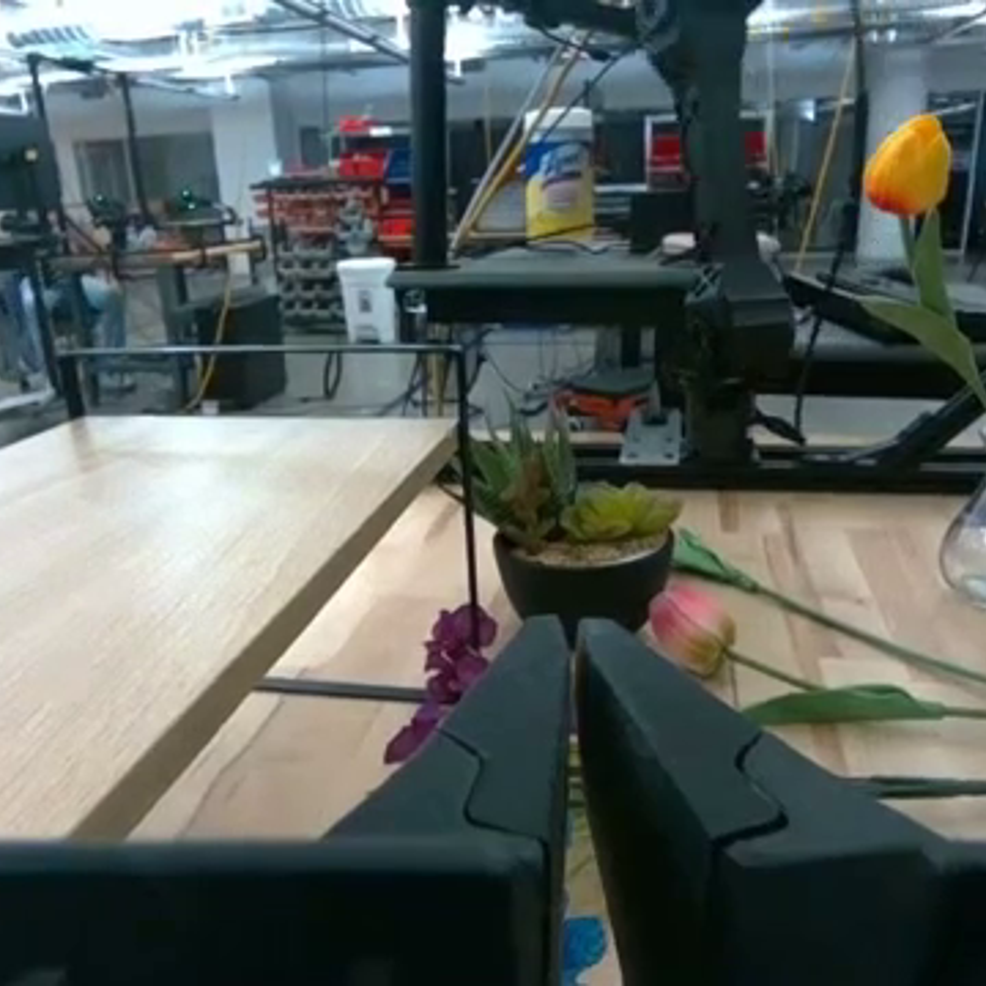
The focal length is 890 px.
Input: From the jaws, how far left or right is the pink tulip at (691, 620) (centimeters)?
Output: right by 9.4 cm
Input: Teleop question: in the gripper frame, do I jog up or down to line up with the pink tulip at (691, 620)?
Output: down
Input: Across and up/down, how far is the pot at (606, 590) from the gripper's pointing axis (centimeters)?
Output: right by 5.3 cm / down by 15.8 cm
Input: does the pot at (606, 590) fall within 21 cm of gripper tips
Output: no
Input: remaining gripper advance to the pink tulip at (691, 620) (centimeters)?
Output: approximately 32.0 cm
